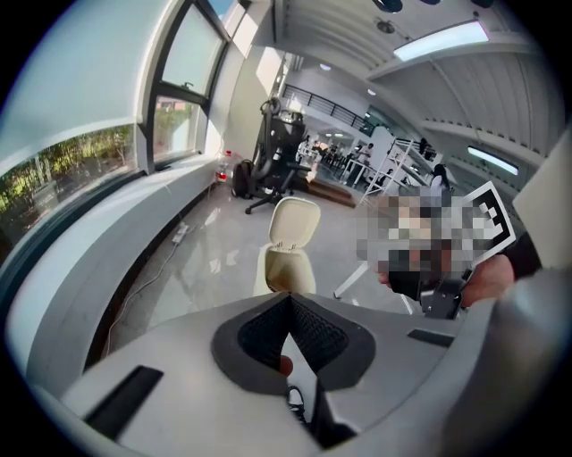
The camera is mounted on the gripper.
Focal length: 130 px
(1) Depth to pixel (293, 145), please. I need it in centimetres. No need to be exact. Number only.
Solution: 153
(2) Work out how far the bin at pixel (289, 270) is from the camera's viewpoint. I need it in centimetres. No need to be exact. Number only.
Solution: 69
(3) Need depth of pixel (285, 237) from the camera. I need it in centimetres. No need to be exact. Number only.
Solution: 59
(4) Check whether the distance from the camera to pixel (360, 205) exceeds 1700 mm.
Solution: Yes.
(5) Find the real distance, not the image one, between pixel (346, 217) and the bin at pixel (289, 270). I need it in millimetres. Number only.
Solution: 1823
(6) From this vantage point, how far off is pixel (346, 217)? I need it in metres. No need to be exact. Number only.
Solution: 2.17
